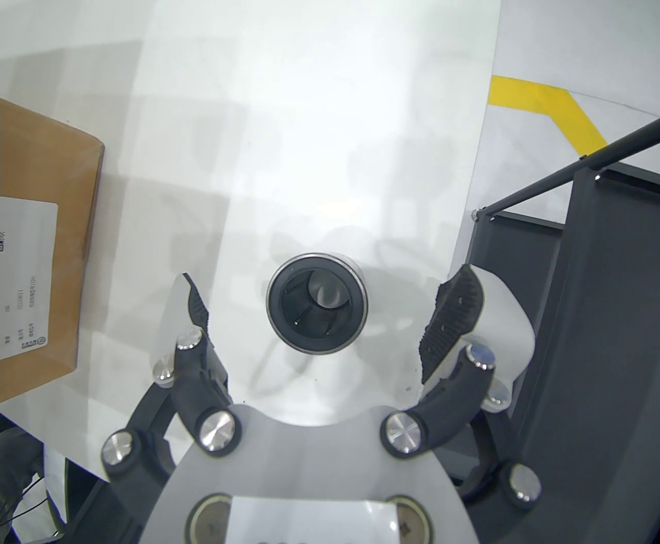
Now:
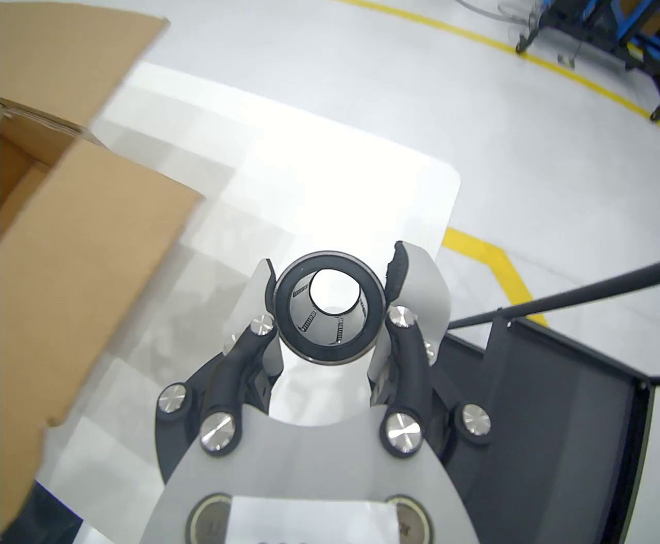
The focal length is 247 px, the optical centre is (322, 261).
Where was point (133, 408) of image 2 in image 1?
[132, 378]
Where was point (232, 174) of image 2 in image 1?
[139, 51]
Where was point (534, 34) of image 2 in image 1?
out of view
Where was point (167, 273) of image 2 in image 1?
[106, 217]
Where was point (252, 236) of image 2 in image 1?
[187, 128]
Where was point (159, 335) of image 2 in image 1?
[126, 294]
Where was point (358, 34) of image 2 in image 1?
out of view
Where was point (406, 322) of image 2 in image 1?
moved
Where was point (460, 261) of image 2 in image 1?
[510, 118]
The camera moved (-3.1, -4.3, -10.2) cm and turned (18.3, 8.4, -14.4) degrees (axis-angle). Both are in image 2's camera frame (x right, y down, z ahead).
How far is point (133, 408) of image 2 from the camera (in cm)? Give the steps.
Match in image 1: (132, 378)
Lens distortion: too large to triangulate
Estimated depth: about 25.9 cm
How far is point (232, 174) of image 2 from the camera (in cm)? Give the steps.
Match in image 1: (139, 51)
Lens distortion: too large to triangulate
Estimated depth: about 34.5 cm
